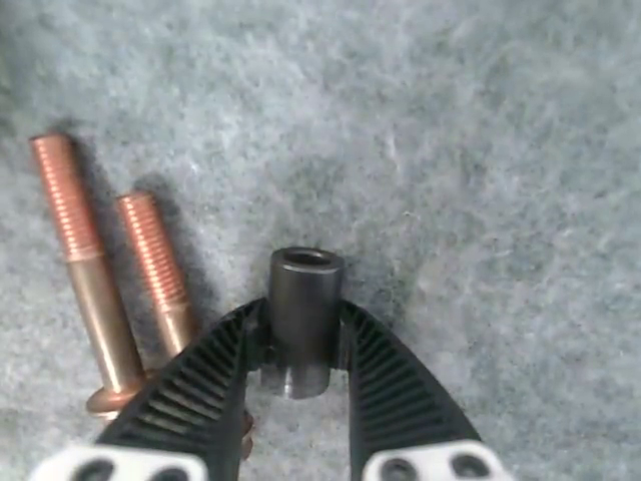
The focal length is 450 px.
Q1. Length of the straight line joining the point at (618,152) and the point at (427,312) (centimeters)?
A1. 6.0

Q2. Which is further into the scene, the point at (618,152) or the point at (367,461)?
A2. point at (618,152)

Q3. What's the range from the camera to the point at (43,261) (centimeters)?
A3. 12.3

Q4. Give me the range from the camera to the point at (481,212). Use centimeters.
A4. 11.4

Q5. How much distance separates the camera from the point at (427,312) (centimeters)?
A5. 12.1

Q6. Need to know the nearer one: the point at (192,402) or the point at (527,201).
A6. point at (192,402)

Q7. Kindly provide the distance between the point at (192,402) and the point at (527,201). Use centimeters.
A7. 9.0

